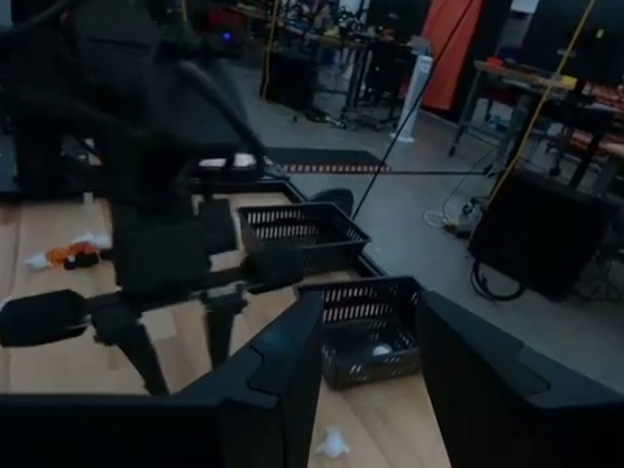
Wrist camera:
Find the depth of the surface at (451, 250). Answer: About 251 centimeters.
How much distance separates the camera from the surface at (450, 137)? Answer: About 493 centimeters.
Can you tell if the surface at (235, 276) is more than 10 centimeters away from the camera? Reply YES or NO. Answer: YES.
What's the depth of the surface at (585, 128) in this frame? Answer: About 244 centimeters.
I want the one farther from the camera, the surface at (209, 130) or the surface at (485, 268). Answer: The surface at (485, 268).
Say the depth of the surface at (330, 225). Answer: About 62 centimeters.
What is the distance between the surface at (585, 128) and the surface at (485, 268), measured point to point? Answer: About 105 centimeters.
